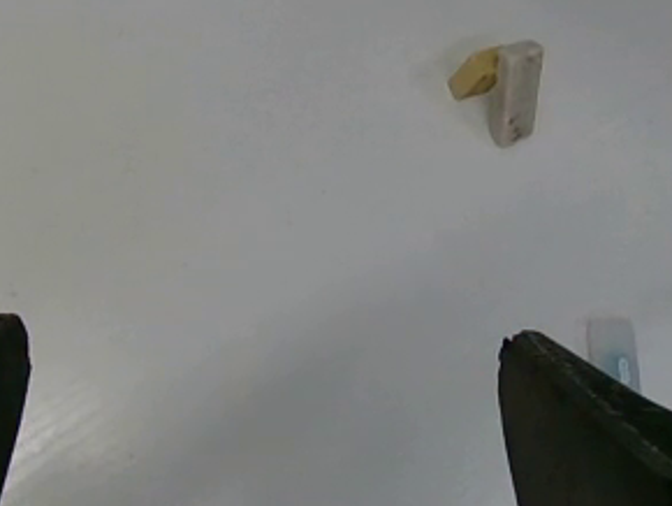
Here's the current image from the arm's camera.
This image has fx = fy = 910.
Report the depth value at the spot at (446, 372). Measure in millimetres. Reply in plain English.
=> The z-distance from the camera to the spot at (446, 372) is 447 millimetres.
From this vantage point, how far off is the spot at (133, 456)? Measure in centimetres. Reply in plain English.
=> The depth of the spot at (133, 456) is 39.7 centimetres.
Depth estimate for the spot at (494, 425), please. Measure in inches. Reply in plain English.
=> From where the picture was taken, the spot at (494, 425) is about 17.6 inches away.
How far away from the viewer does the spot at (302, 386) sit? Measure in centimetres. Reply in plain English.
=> Relative to the camera, the spot at (302, 386) sits at a depth of 42.6 centimetres.
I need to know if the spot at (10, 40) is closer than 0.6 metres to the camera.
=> yep
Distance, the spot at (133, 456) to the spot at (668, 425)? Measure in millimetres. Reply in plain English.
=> Measured point to point, the spot at (133, 456) and the spot at (668, 425) are 329 millimetres apart.
